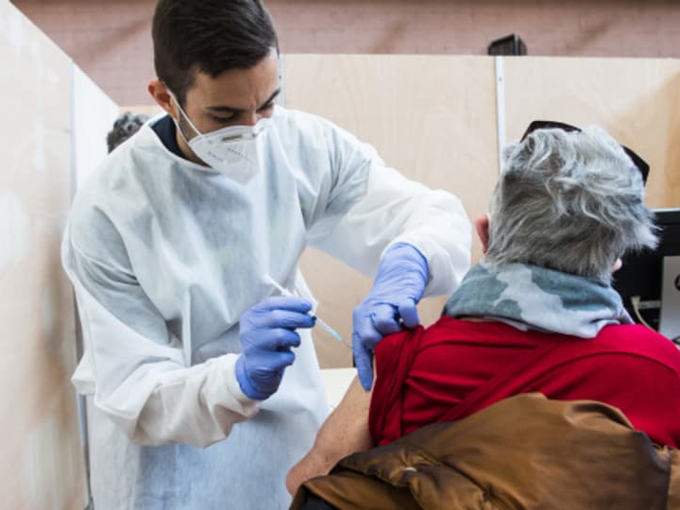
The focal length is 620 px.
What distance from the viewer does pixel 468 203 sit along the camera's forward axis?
8.89 ft

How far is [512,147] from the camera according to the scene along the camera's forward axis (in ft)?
3.04

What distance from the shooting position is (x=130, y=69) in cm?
476

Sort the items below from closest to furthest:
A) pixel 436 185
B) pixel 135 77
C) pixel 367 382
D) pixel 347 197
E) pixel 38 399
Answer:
1. pixel 367 382
2. pixel 347 197
3. pixel 38 399
4. pixel 436 185
5. pixel 135 77

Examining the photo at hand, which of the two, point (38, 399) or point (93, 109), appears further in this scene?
point (93, 109)

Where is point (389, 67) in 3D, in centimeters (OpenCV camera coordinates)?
(21, -81, 266)

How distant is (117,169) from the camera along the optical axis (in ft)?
3.68

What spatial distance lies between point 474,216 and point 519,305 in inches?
75.2

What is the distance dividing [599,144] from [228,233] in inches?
25.7

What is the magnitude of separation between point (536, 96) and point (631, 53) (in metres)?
2.80

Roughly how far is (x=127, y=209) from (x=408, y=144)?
178 cm

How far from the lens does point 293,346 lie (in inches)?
38.1

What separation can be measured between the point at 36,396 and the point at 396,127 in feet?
5.77

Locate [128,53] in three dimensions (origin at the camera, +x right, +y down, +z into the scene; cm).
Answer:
(-161, -154, 475)

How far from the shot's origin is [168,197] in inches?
43.9

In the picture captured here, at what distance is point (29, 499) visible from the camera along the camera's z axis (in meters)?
1.49

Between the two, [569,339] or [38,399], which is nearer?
[569,339]

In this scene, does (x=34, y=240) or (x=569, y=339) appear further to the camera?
(x=34, y=240)

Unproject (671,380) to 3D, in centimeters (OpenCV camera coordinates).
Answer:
(41, 15, 76)

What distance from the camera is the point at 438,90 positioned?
2.68m

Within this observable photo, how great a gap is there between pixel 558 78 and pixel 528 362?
2.29m

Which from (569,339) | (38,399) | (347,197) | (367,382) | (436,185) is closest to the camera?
(569,339)

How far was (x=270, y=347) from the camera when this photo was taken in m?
0.94
